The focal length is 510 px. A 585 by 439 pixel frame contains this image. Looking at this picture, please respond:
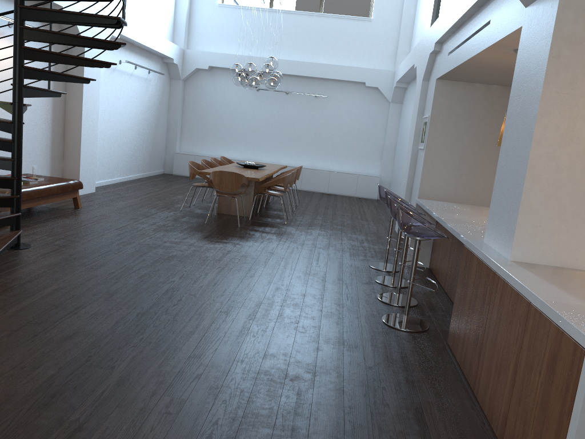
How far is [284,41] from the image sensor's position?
13473 mm

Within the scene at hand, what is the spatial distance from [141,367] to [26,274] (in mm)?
2099

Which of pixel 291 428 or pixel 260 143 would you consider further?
pixel 260 143

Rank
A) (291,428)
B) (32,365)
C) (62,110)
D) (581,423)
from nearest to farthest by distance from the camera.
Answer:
(581,423)
(291,428)
(32,365)
(62,110)

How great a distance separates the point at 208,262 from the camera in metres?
5.60

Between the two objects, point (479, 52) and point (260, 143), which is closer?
point (479, 52)

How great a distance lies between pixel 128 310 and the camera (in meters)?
3.97

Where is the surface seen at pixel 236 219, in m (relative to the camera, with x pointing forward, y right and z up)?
(8.36, -0.93, 0.00)

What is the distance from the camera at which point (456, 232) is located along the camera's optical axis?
4.18m

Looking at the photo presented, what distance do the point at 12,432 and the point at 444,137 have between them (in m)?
6.64

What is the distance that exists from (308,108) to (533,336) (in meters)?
11.8

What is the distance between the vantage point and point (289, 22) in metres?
13.4

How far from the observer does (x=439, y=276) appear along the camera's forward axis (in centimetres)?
586

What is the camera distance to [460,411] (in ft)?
9.83

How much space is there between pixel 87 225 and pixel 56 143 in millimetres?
2634

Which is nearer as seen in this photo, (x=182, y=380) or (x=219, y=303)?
(x=182, y=380)

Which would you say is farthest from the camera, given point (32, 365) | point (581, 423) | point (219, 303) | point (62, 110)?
point (62, 110)

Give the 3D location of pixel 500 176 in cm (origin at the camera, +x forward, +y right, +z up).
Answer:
(364, 149, 31)

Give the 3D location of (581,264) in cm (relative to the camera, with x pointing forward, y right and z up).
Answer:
(320, 183, -28)

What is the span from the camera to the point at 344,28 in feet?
43.6

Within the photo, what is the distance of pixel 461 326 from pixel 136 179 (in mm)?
9788

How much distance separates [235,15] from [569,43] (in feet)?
38.7

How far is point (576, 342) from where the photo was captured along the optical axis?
204 centimetres
